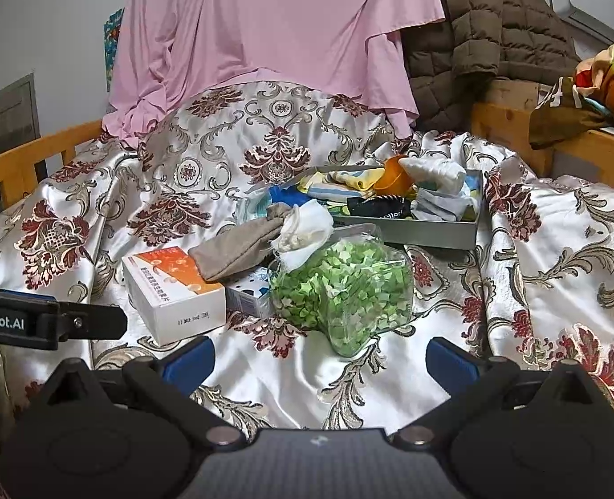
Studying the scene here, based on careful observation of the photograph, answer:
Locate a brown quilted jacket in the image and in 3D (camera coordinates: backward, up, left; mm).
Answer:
[485, 25], at (-573, 546, -421)

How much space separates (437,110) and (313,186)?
1.499 feet

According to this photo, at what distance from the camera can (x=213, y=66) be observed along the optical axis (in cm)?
107.3

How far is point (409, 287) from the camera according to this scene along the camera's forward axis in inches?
11.82

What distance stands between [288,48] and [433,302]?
1074 mm

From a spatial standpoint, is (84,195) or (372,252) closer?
(372,252)

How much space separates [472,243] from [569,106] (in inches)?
13.91

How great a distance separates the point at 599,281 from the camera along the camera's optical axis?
0.236m

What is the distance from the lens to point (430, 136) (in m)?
0.741

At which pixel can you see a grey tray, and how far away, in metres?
(432, 228), 0.377 metres

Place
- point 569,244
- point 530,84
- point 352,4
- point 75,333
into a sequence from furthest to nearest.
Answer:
1. point 352,4
2. point 530,84
3. point 569,244
4. point 75,333

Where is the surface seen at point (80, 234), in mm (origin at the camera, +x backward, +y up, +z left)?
(-411, 25, 339)

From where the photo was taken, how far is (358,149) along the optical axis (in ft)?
2.455

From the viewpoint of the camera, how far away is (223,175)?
694 millimetres

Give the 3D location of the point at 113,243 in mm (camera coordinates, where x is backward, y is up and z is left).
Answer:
(-460, 12, 306)

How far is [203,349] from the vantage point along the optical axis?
0.387 ft

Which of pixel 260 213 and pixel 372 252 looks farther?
pixel 260 213

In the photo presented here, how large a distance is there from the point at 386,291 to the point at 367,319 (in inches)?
1.28

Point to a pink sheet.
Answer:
[272, 16]

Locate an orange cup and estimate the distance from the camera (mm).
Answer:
(394, 179), 520 mm

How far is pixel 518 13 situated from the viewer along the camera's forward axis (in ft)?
2.012
